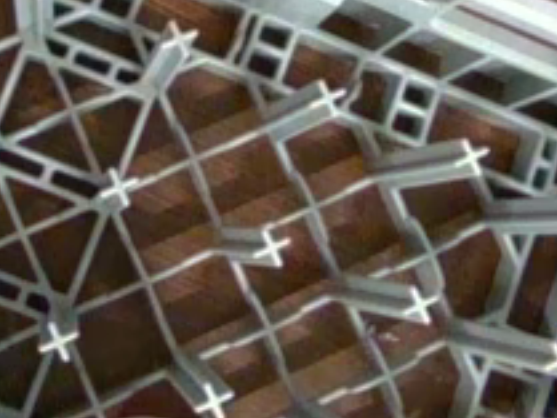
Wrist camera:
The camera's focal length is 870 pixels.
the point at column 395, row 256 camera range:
39 centimetres
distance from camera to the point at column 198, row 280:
36 centimetres
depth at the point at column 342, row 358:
38 centimetres
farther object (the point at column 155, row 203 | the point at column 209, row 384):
the point at column 155, row 203
